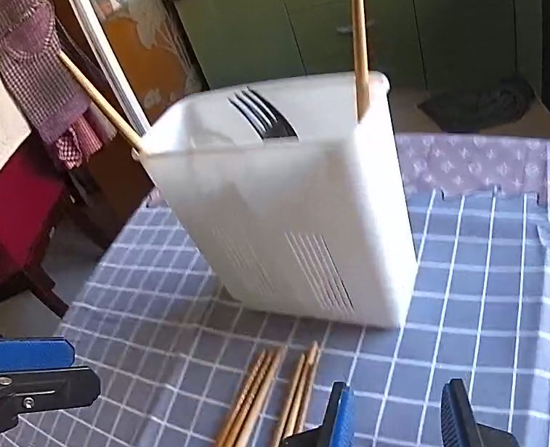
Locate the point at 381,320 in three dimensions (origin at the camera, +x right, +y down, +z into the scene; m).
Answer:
(0.069, 0.063, 0.282)

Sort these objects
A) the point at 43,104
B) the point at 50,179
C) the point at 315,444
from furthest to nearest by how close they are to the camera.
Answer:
the point at 50,179
the point at 43,104
the point at 315,444

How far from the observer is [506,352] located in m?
0.242

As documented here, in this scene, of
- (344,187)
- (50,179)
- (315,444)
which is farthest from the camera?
(50,179)

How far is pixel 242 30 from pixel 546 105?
47.14 inches

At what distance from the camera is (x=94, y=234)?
167.3cm

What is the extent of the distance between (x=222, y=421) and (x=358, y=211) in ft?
0.578

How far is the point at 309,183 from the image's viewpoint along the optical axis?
21.1 centimetres

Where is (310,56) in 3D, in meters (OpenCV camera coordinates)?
(0.112, -0.672, 1.718)

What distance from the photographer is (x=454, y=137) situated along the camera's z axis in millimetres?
418

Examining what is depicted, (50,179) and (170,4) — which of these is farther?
(170,4)

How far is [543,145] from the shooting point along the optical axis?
0.366 metres

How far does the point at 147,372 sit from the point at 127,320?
70 millimetres

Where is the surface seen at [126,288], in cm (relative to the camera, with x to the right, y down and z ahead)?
(-15.2, 6.0, 43.3)

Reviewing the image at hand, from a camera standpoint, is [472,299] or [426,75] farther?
[426,75]

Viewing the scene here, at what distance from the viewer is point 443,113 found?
1.686 meters

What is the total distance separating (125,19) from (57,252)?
4.030 feet

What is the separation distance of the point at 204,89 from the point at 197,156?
5.644 feet

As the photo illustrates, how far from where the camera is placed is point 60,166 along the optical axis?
1.465 m

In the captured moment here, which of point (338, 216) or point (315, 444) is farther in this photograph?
point (338, 216)

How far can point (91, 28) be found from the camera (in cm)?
108.6

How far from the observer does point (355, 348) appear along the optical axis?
0.289m

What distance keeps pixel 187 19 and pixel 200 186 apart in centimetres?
162.4
